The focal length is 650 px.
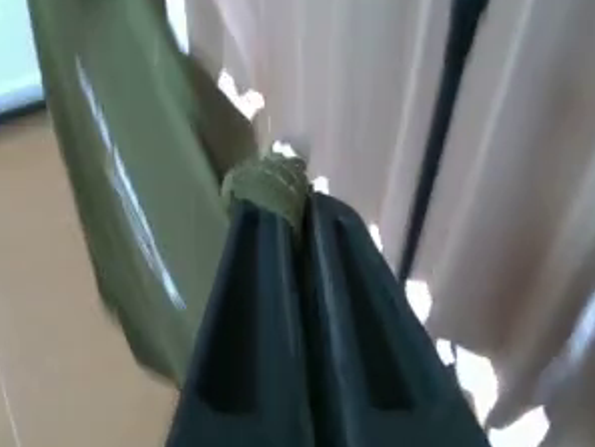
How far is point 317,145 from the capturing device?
4.463 feet

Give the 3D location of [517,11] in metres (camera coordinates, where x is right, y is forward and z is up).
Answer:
(0.256, 0.783, 0.248)

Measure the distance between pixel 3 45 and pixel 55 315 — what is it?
0.797m

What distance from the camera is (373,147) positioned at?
1195mm

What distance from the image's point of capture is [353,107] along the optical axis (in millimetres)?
1170

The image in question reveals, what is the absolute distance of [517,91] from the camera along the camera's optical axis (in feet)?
2.752

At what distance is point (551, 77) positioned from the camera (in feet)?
2.539

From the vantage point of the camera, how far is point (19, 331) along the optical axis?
127.5cm

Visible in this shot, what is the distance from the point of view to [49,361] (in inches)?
48.21

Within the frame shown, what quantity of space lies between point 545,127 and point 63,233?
41.93 inches

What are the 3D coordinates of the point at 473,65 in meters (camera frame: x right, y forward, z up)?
(0.230, 0.877, 0.208)

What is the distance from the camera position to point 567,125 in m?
0.785

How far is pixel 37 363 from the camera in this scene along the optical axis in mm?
1222

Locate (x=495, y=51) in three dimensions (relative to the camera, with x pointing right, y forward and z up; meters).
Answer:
(0.248, 0.840, 0.217)

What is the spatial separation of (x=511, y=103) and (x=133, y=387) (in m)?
0.810
